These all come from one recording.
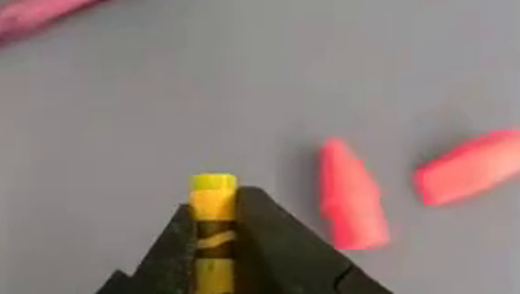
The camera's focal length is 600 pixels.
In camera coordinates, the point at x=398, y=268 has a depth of 15.1 cm.
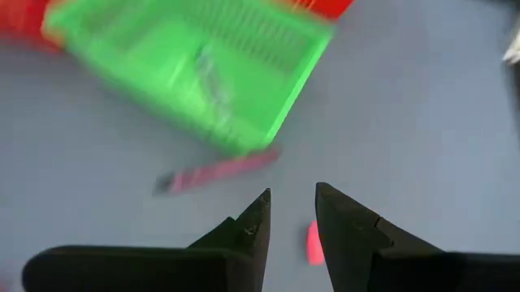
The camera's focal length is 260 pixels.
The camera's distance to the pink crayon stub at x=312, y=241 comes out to 17.9 cm.
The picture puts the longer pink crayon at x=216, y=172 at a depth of 18.9 cm.
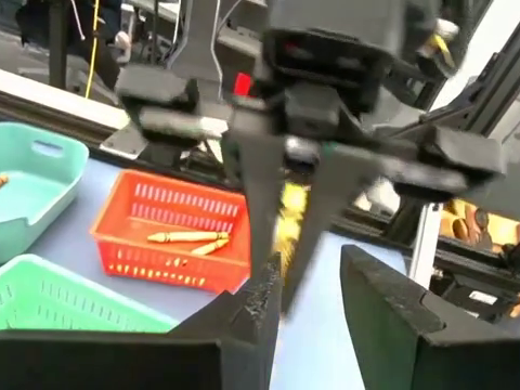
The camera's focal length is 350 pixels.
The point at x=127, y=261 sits 31.8 cm from the camera.
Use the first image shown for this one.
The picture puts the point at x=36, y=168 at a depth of 12.7 cm.
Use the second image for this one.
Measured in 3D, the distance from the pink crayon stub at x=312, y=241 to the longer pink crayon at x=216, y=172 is 8.3 cm.
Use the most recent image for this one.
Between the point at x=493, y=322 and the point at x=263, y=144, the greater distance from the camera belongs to the point at x=493, y=322.
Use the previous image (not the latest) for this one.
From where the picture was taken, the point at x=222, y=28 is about 22.6 cm away.
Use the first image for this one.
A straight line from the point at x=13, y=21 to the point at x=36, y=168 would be 3.4 cm long.
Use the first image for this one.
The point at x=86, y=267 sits 12.7 cm from the camera.
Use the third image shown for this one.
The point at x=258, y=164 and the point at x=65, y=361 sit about 12.5 cm from each other.
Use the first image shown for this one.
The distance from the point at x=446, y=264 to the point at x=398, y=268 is 1.3 cm.
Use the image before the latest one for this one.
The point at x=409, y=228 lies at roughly 20.7 cm from the camera.
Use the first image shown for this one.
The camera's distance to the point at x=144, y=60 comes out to 14.2 cm.
